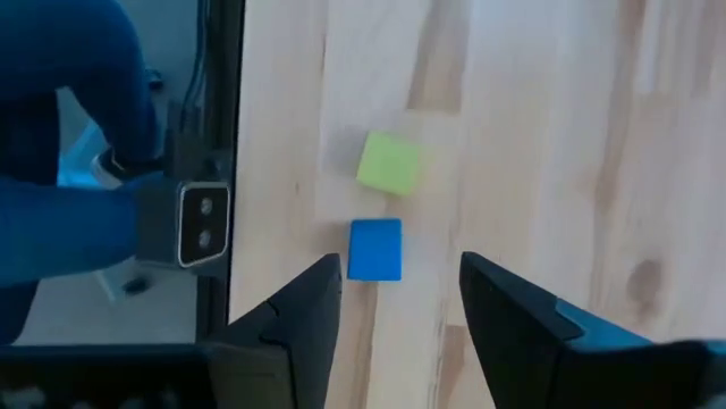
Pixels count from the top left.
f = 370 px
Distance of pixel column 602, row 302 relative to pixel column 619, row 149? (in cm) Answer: 9.1 cm
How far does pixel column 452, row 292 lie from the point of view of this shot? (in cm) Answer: 22.9 cm
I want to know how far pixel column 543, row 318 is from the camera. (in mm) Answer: 66 mm
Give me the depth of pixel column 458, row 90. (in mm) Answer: 216 mm
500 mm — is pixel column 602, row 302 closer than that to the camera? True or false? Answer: true
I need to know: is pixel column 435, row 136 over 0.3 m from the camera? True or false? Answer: false
